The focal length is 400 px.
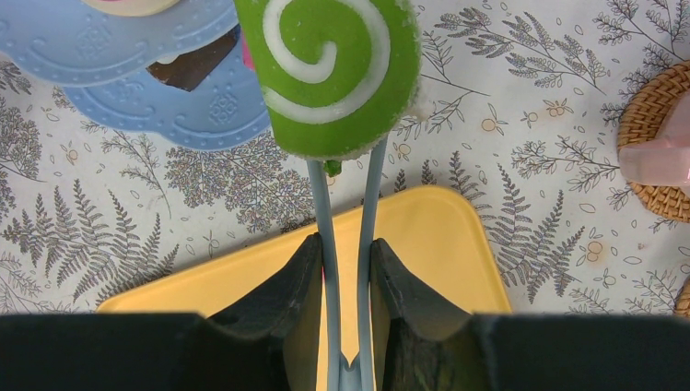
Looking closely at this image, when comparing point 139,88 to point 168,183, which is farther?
point 168,183

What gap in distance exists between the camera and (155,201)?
302mm

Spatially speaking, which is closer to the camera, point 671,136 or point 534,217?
point 671,136

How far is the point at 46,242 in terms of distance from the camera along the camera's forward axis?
0.322 metres

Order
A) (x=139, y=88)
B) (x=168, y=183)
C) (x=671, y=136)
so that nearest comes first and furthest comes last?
(x=671, y=136)
(x=139, y=88)
(x=168, y=183)

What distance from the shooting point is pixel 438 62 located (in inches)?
10.08

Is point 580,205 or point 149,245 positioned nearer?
point 580,205

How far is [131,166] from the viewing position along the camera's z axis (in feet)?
0.987

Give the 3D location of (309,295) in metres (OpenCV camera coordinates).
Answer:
(-0.008, 0.022, 0.088)

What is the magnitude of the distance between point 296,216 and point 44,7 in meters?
0.177

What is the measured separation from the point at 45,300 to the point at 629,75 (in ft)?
1.514

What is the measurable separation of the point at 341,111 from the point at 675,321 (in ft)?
0.223

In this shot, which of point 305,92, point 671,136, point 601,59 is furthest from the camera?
point 601,59

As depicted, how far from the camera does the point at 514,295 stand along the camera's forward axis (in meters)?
0.269

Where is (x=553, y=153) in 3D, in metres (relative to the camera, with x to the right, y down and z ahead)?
(0.134, -0.027, 0.253)

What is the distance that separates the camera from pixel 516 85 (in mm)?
251

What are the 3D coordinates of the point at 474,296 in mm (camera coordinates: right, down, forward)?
(88, 69, 270)

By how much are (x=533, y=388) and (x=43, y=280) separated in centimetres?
40.1

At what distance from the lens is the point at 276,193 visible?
0.936ft

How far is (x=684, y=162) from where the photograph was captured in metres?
0.148

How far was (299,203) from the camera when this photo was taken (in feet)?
0.931

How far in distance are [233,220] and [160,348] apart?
0.887ft

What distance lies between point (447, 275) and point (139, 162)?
0.239 m
